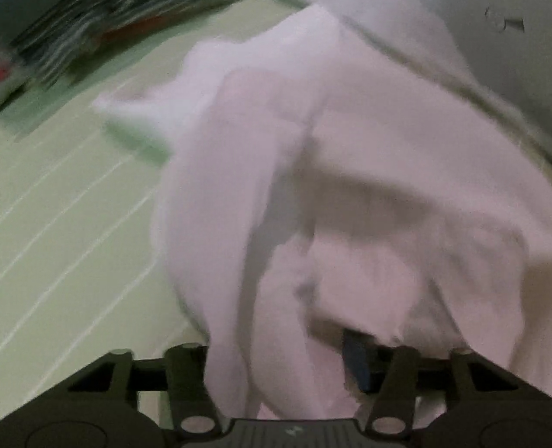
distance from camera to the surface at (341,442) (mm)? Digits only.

51

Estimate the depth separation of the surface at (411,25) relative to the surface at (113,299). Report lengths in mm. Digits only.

127

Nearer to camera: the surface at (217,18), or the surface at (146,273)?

surface at (146,273)

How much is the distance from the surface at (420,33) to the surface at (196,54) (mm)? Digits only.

241

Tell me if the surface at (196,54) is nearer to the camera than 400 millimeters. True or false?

true

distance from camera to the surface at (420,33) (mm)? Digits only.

296

